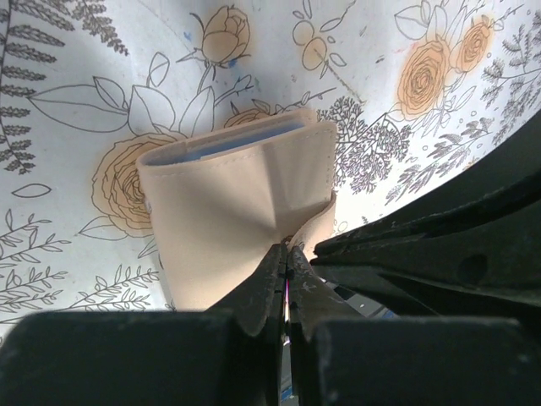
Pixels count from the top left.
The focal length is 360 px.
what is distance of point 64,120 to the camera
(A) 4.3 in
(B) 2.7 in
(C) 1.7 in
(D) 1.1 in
(A)
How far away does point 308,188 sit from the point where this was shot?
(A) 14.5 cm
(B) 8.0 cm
(A)
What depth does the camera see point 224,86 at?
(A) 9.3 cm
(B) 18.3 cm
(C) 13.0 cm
(C)
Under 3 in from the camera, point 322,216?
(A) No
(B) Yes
(A)
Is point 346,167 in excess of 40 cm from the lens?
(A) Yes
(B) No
(B)
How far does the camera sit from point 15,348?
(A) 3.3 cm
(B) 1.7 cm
(A)
